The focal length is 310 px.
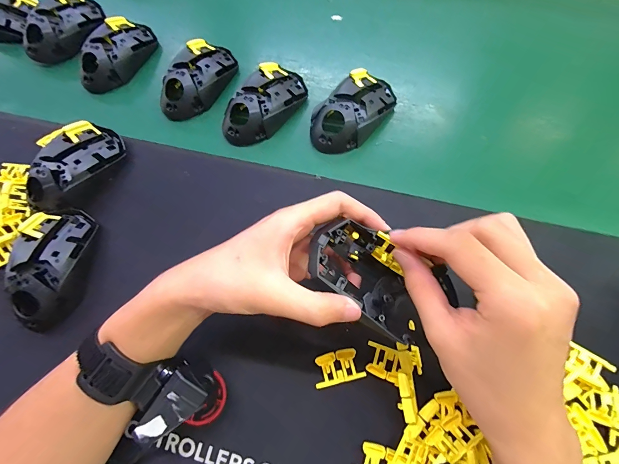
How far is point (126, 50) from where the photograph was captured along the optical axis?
1.349 ft

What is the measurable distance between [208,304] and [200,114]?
0.280 meters

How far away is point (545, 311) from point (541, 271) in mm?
26

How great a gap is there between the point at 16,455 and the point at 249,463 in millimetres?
164

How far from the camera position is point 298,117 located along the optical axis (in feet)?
1.275

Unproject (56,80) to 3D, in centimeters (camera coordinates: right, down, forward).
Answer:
(-35.6, -21.3, 44.0)

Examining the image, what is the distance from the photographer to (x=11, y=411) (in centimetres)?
22.7

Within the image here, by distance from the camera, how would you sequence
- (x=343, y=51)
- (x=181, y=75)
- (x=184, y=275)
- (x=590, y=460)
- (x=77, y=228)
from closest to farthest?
1. (x=184, y=275)
2. (x=590, y=460)
3. (x=77, y=228)
4. (x=181, y=75)
5. (x=343, y=51)

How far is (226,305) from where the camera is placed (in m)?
0.209

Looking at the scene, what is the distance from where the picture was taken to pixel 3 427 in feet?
0.727

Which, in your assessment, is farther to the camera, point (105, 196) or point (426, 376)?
point (105, 196)

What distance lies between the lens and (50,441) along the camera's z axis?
0.217 meters

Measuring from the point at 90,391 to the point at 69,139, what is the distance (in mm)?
270

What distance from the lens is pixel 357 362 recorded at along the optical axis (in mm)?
276

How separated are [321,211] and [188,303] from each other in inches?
4.37

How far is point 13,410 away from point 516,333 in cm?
33.7

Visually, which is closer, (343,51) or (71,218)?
(71,218)

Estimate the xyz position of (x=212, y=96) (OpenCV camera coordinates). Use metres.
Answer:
(-0.122, -0.172, 0.396)

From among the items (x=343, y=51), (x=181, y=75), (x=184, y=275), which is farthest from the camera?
(x=343, y=51)

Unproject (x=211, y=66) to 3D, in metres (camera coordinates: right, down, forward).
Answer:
(-0.121, -0.204, 0.386)

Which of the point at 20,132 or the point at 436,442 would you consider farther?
the point at 20,132

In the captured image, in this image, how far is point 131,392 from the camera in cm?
23.1

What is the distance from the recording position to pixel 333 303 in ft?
0.655
